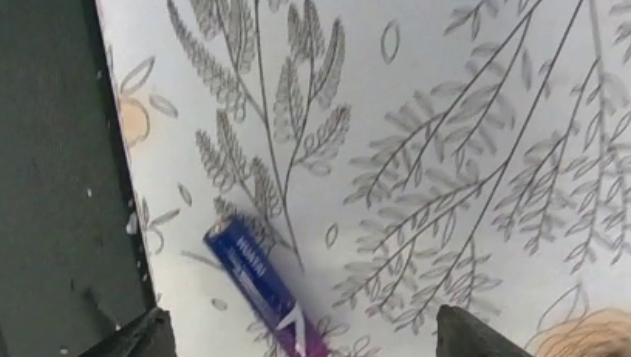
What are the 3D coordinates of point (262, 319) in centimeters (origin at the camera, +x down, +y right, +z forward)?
(3.6, -1.4, 16.8)

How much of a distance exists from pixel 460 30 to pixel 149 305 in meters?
0.099

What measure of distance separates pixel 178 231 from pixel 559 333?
0.338 ft

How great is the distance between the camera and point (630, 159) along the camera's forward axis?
0.161m

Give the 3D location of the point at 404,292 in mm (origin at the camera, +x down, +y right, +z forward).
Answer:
(29, 23, 169)

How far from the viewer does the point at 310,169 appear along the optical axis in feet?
0.518

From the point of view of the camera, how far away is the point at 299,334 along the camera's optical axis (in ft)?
0.545

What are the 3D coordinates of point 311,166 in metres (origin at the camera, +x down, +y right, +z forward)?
(-0.003, -0.001, 0.158)

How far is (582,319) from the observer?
0.174 m

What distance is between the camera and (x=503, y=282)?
6.68 inches

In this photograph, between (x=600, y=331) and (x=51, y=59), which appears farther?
(x=600, y=331)

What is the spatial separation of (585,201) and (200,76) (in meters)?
0.097

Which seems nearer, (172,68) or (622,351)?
(172,68)

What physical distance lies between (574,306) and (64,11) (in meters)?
0.142

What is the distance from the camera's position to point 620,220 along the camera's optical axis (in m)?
0.166

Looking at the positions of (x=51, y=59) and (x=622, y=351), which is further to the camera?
(x=622, y=351)

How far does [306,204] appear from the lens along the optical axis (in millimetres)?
160

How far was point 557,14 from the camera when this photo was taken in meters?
0.150

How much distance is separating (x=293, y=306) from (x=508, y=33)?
3.19 inches

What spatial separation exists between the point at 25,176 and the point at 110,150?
2.1 cm

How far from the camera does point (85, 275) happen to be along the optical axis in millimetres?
163
